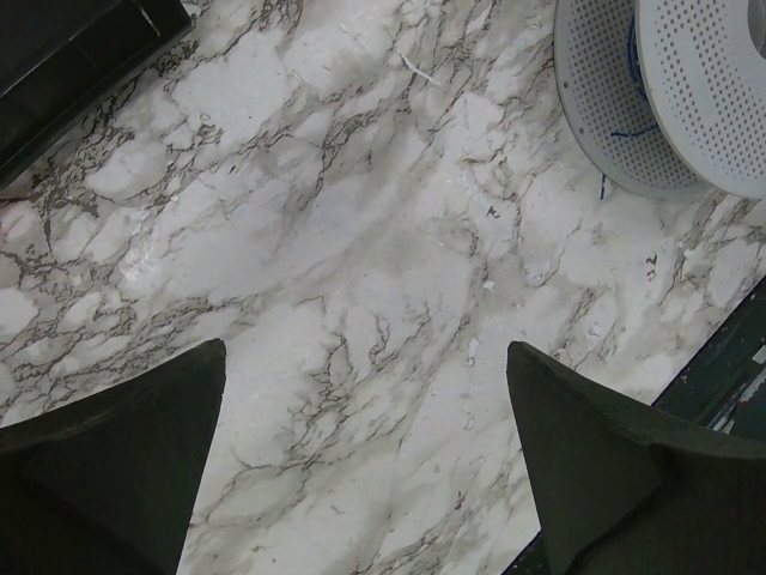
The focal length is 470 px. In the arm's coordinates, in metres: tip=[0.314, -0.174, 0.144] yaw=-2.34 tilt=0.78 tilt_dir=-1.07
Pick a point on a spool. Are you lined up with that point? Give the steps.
Spool: at (676, 131)
Spot straight below the gripper: (312, 297)
Error right in the image ~ 0.181 m
Error up in the image ~ 0.089 m
Image right, in the arm's axes = (cos(yaw), sin(yaw)) = (cos(-2.34), sin(-2.34)) = (-0.696, -0.718)
Image up, in the arm's axes = (-sin(yaw), cos(yaw)) = (0.718, -0.696)
Move = error right * image right + error up * image up = 0.181 * (-0.696, -0.718) + 0.089 * (0.718, -0.696) = (-0.062, -0.192) m
Target = tip + move = (0.314, -0.174) + (-0.062, -0.192) = (0.252, -0.366) m
Distance to move = sqrt((-0.062)**2 + (-0.192)**2) = 0.202 m
Lined up (within 0.02 m)? 0.202 >= 0.02, so no
